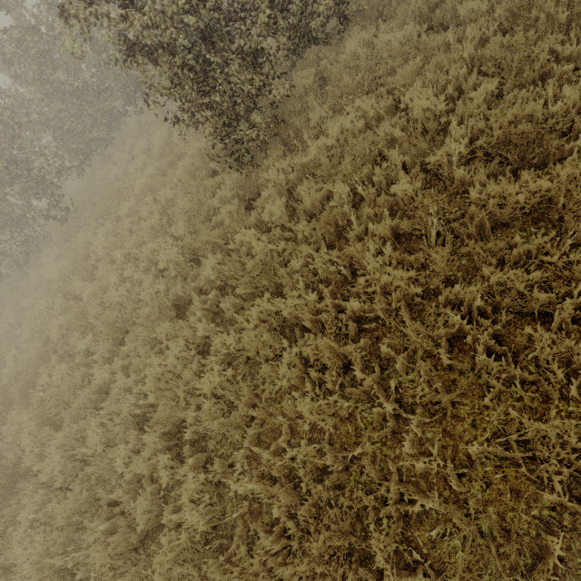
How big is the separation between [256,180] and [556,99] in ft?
15.9

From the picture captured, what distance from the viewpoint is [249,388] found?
412 cm

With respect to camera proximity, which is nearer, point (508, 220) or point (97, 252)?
point (508, 220)

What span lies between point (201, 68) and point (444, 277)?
201 inches

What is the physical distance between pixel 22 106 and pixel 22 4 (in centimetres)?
322

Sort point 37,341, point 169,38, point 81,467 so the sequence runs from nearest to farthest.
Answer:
1. point 169,38
2. point 81,467
3. point 37,341

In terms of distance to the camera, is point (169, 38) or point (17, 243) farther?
point (17, 243)

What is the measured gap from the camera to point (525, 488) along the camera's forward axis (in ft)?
7.94

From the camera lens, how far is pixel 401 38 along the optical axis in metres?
5.28

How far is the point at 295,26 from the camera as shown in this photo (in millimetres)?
5961

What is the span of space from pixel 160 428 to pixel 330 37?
850 cm

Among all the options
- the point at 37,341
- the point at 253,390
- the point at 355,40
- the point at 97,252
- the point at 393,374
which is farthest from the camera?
the point at 97,252

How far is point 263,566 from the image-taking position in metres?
2.96

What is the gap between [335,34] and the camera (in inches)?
266

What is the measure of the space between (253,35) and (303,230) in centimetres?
367

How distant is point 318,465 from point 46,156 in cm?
1311

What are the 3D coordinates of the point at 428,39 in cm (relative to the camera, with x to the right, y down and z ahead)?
(245, -445, 514)

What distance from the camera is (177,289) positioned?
5629mm

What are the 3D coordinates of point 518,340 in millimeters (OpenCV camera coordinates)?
(2253, 497, 2867)

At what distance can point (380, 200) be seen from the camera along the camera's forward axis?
4.41 m

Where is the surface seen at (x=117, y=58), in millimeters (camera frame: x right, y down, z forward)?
(-3039, -4076, 5105)

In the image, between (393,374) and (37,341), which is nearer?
(393,374)

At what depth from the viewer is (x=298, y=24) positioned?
5.54m
